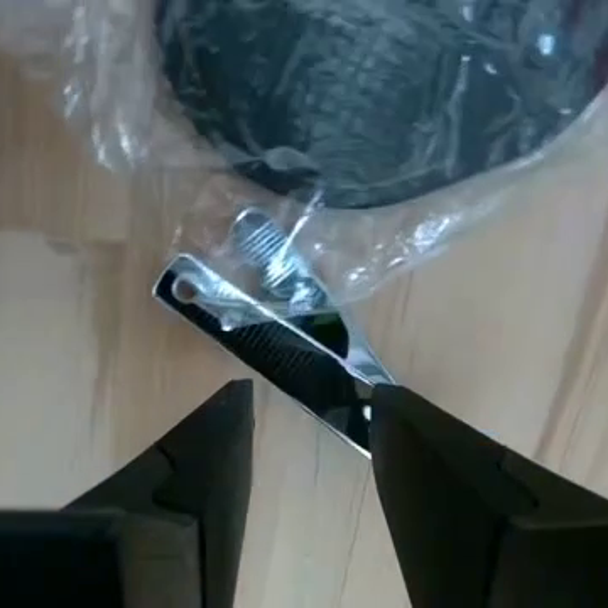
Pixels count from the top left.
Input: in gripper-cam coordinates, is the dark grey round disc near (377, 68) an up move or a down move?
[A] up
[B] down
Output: [A] up
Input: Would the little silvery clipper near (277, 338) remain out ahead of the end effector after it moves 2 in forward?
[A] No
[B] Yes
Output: [A] No
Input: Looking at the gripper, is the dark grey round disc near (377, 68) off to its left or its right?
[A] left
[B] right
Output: [B] right
